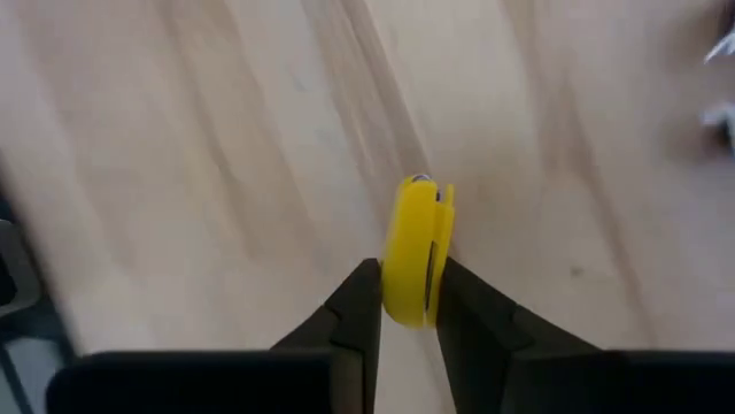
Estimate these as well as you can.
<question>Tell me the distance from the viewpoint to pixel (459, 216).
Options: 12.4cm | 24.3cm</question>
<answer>12.4cm</answer>
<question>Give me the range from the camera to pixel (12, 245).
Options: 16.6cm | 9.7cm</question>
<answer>16.6cm</answer>
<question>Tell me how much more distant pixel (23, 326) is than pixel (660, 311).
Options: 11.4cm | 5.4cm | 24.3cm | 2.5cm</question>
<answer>5.4cm</answer>
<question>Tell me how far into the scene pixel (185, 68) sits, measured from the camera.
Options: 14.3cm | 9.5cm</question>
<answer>14.3cm</answer>
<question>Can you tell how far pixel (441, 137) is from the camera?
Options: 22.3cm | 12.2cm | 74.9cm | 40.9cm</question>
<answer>12.2cm</answer>
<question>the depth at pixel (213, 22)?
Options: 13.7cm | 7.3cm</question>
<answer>13.7cm</answer>
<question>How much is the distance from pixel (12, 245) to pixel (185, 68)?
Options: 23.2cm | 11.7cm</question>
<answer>11.7cm</answer>
